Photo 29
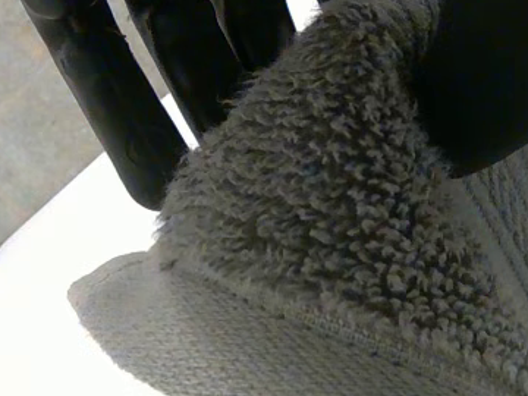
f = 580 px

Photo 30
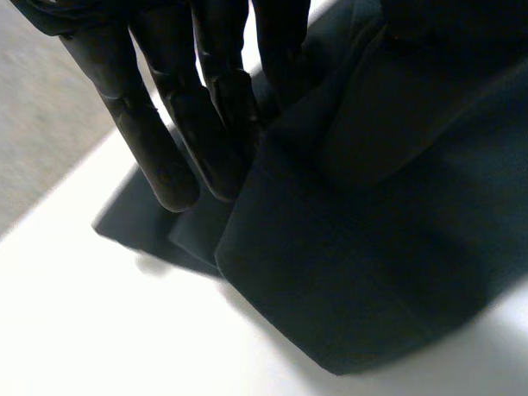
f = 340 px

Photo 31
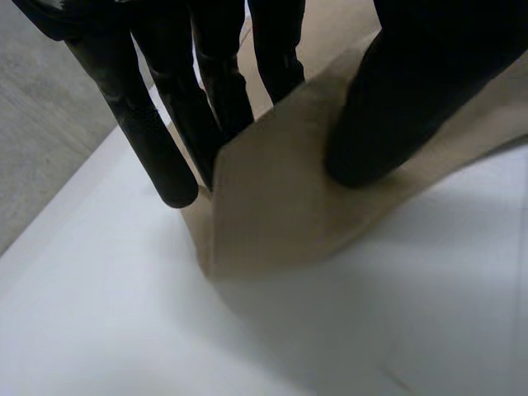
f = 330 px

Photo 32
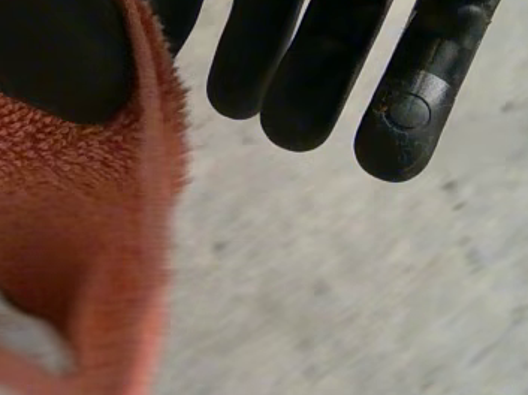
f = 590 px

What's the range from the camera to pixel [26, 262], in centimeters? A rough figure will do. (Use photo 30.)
It's 46cm away.
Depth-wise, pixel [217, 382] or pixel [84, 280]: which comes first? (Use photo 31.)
Should be pixel [217, 382].
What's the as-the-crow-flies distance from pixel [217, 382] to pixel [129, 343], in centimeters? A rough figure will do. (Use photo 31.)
6cm
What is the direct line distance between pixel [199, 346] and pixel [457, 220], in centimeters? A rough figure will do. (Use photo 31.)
I get 10cm.
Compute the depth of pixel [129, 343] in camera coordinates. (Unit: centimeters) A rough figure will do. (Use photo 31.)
15cm.
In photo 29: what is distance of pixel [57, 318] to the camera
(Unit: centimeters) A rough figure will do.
50cm from the camera.
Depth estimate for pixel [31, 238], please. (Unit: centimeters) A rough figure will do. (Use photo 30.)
About 52cm.
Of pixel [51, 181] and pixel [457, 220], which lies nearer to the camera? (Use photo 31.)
It looks like pixel [457, 220] is nearer.
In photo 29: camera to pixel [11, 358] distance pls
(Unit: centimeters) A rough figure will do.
About 51cm from the camera.
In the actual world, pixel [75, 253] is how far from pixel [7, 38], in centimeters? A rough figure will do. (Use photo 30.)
44cm
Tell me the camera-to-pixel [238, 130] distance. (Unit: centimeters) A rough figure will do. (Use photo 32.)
Pixel [238, 130] sits about 60cm away.
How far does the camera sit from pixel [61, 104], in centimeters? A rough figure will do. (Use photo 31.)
It's roughly 49cm from the lens.
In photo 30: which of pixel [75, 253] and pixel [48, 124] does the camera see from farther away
Pixel [48, 124], it's more distant.
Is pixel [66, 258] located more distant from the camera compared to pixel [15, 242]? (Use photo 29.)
nope
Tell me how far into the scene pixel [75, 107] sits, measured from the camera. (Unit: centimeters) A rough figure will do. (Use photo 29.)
Maybe 73cm.
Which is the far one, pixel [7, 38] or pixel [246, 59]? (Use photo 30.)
Probably pixel [7, 38].
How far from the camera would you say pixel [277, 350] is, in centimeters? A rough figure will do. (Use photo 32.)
I'd say 57cm.
